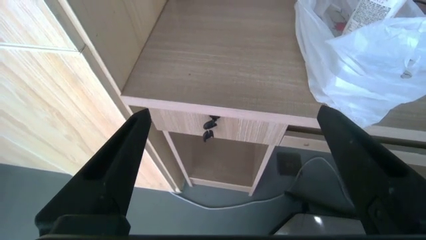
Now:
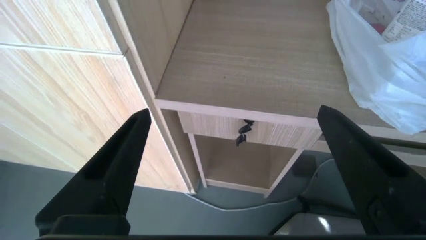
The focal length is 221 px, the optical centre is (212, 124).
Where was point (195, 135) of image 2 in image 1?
[169, 133]
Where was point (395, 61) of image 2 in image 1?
[340, 56]
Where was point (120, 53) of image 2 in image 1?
[76, 50]
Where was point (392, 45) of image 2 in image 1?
[336, 40]
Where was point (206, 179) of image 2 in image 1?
[189, 177]
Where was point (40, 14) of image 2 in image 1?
out of view
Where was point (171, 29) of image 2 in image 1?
[139, 28]
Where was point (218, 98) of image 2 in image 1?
[181, 94]
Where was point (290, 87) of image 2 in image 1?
[252, 83]
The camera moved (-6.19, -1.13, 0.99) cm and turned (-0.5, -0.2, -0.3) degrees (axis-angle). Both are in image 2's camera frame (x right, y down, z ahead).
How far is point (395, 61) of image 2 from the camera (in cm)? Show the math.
Same point in image 1: (340, 56)
Lens distortion: small
With the camera's turn undone = (340, 56) rotated by (0.5, 0.2, 0.3) degrees = (342, 54)
Disparity in x = 342 - 395 = -53 px
Pixels from centre = 342 - 212 = 130 px
Depth = (focal length * move right - pixels from centre * move ahead) / disparity = (221 * (-6.19) - 130 * 0.99) / (-53) = (-1367.99 - 128.7) / (-53) = -1496.69 / (-53) = 28.2 cm
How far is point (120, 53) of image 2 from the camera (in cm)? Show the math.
Same point in image 1: (76, 50)
Lens distortion: small
With the camera's turn undone = (76, 50) rotated by (0.5, 0.2, 0.3) degrees = (77, 47)
Disparity in x = 77 - 120 = -43 px
Pixels from centre = 77 - 212 = -135 px
Depth = (focal length * move right - pixels from centre * move ahead) / disparity = (221 * (-6.19) - (-135) * 0.99) / (-43) = (-1367.99 - (-133.65)) / (-43) = -1234.34 / (-43) = 28.7 cm
